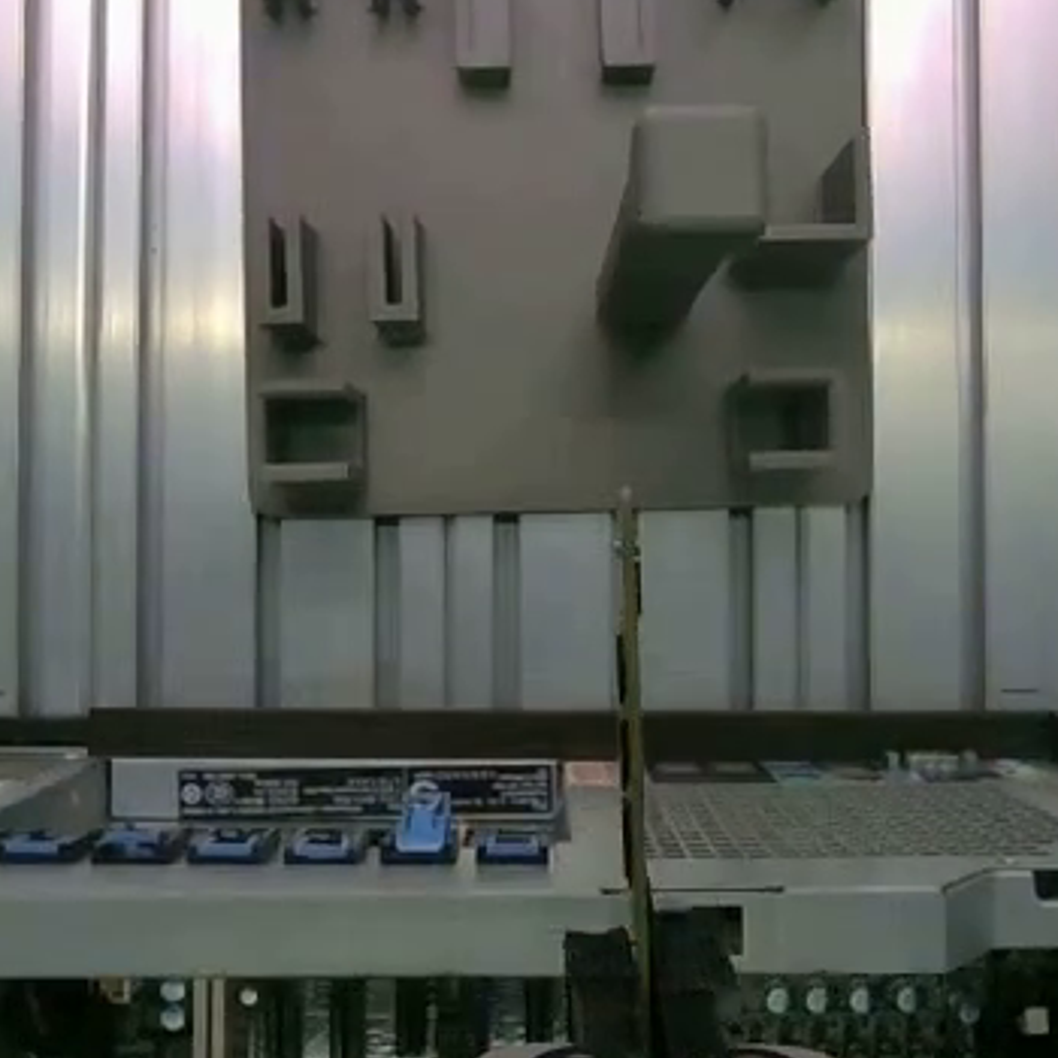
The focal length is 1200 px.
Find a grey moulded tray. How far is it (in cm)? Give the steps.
Position in the image: (560, 188)
Opposite edges: (246, 188), (868, 170)
Size in the image = √((868 − 246)² + (188 − 170)²) = 622 px
Actual size ≈ 20.1 cm
Depth = focal length × actual size ÷ size in the image = 1200 × 20.1 ÷ 622 = 38.8 cm
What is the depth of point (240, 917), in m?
0.229
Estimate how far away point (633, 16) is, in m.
0.390
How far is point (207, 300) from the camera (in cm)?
40.2
